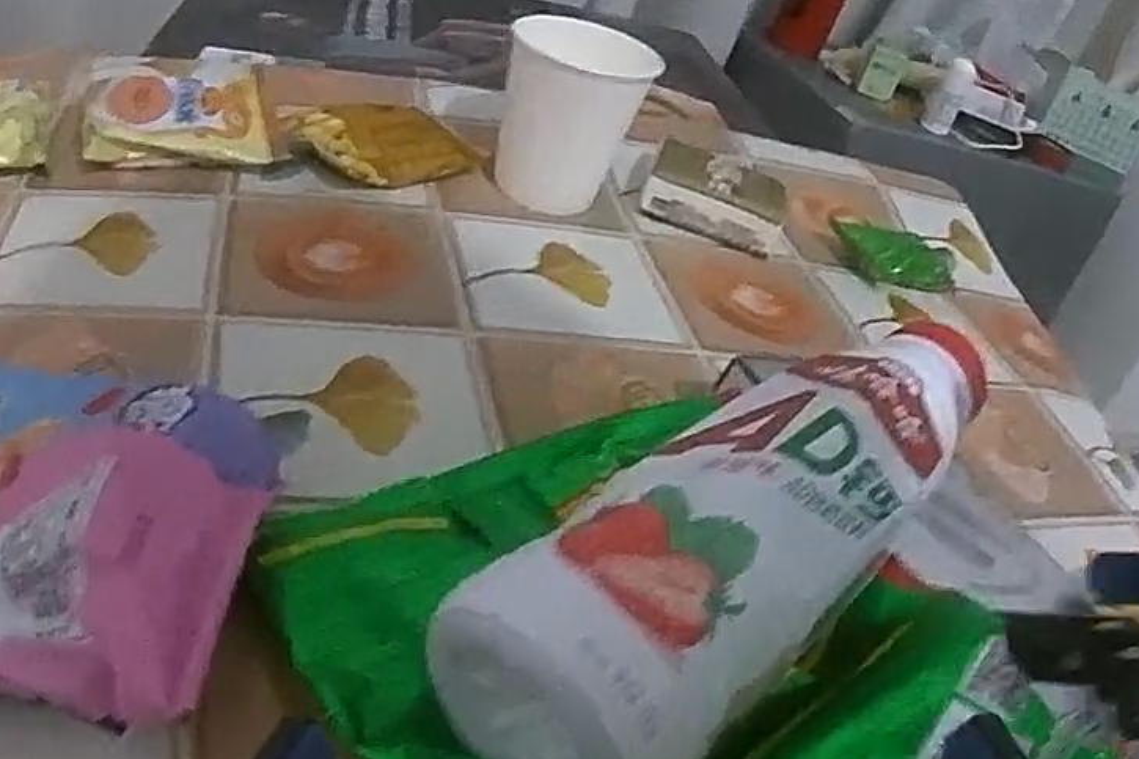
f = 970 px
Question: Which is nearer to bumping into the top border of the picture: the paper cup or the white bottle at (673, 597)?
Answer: The paper cup

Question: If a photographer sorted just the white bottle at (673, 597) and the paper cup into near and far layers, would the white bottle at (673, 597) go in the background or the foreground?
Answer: The foreground

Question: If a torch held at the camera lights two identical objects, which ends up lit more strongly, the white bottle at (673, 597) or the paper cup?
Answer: The white bottle

